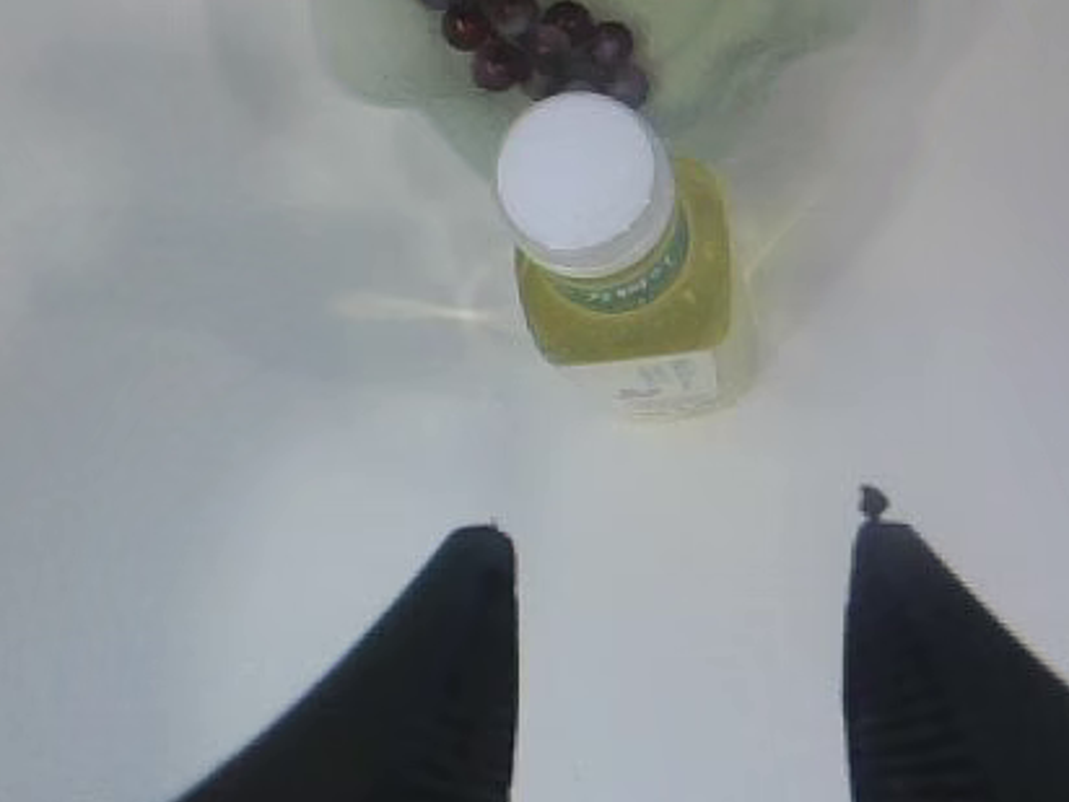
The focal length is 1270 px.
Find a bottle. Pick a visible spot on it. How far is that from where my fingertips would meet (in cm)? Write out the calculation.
Where the fingertips would meet: pixel (679, 618), depth ≈ 12.0 cm
Bottle: pixel (629, 284), depth ≈ 31.5 cm
Ahead = object depth - fingertip depth = 31.5 - 12.0 = 19.5 cm
Right of the fingertips ≈ -0.9 cm
Down from the fingertips ≈ -3.1 cm
Total distance = √(ahead² + right² + down²) = √(19.5² + (-0.9)² + (-3.1)²) = 19.8 cm
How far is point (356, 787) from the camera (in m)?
0.076
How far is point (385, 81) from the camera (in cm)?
49.7
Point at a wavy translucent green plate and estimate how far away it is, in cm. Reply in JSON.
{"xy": [720, 14], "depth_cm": 51.3}
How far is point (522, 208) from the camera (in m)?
0.287
